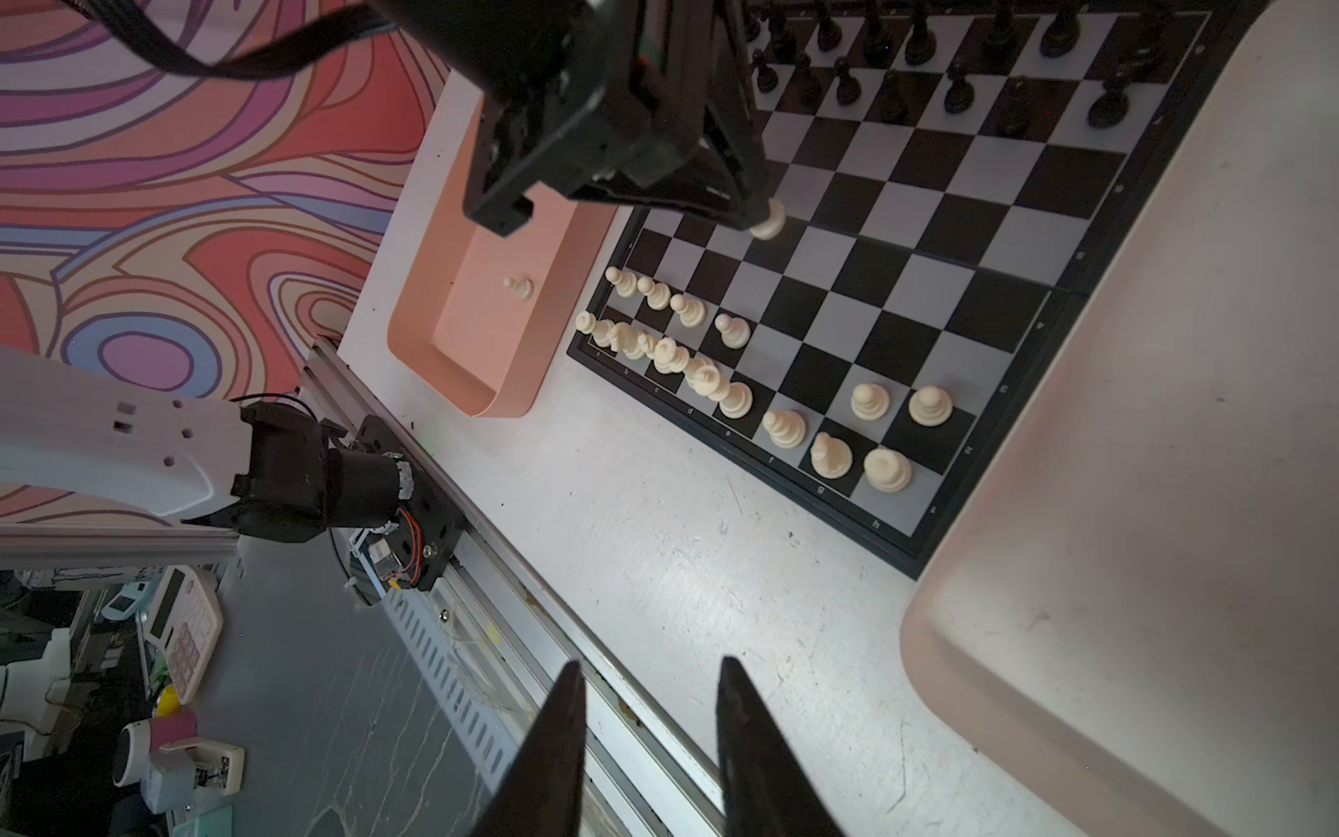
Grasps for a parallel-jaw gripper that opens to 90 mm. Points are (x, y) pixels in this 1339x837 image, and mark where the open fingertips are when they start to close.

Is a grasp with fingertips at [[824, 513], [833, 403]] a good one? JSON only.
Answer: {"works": true}

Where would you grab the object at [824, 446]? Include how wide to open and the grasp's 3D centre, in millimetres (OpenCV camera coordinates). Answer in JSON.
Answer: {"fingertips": [[813, 513], [853, 404]], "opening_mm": 51, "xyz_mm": [87, 19, 218]}

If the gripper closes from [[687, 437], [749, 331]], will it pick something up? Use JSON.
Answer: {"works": true}

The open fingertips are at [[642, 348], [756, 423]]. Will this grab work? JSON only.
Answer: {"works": false, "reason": "blocked"}

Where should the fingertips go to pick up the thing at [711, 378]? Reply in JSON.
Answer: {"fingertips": [[690, 407], [720, 347]]}

